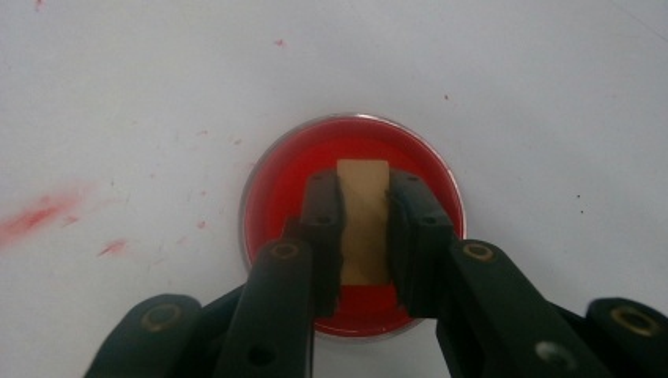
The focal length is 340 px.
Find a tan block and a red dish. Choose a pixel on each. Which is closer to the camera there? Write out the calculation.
Tan block: pixel (363, 207), depth: about 9.7 cm
Red dish: pixel (276, 177), depth: about 12.2 cm
Depths: 9.7 < 12.2
Answer: tan block
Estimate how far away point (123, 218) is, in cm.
13.0
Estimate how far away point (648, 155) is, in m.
0.15
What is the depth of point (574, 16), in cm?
15.5
